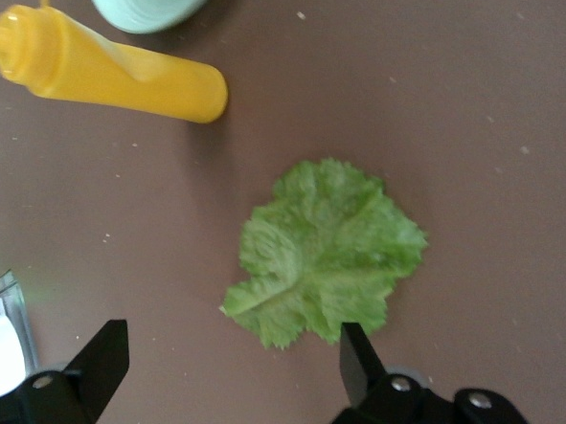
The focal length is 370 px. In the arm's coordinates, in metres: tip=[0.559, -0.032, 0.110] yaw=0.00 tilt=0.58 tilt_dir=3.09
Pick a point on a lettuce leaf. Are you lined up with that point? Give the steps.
Lettuce leaf: at (327, 251)
Going straight down, the gripper lands at: (328, 273)
Error right in the picture ≈ -0.002 m
Error up in the picture ≈ 0.014 m
Picture right, in the arm's axes = (cos(yaw), sin(yaw)) = (cos(0.00), sin(0.00)) = (1.000, 0.000)
Picture up, in the arm's axes = (-sin(yaw), cos(yaw)) = (0.000, 1.000)
Move = error right × picture right + error up × picture up = -0.002 × (1.000, 0.000) + 0.014 × (0.000, 1.000) = (-0.002, 0.014) m
Goal = tip + move = (0.559, -0.032) + (-0.002, 0.014) = (0.557, -0.018) m
Length of the move = √((-0.002)² + 0.014²) = 0.014 m
Lined up (within 0.02 m)? 0.014 < 0.02, so yes
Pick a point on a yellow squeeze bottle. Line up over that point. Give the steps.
Yellow squeeze bottle: at (43, 51)
Going straight down, the gripper lands at: (328, 273)
Error right in the picture ≈ -0.098 m
Error up in the picture ≈ 0.131 m
Picture right, in the arm's axes = (cos(yaw), sin(yaw)) = (cos(0.00), sin(0.00)) = (1.000, 0.000)
Picture up, in the arm's axes = (-sin(yaw), cos(yaw)) = (0.000, 1.000)
Move = error right × picture right + error up × picture up = -0.098 × (1.000, 0.000) + 0.131 × (0.000, 1.000) = (-0.098, 0.131) m
Goal = tip + move = (0.559, -0.032) + (-0.098, 0.131) = (0.461, 0.099) m
Length of the move = √((-0.098)² + 0.131²) = 0.164 m
Already lined up (within 0.02 m)? 0.164 ≥ 0.02, so no
